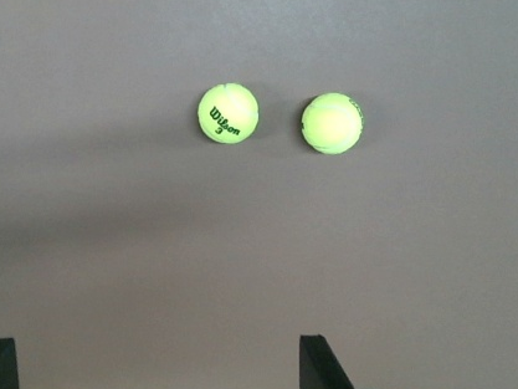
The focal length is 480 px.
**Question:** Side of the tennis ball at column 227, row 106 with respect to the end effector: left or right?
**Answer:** Right.

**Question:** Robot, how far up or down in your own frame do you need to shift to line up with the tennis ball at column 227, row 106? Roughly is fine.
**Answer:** Around 0.09 m up, I think.

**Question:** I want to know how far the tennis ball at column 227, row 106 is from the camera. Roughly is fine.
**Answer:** About 0.51 m.

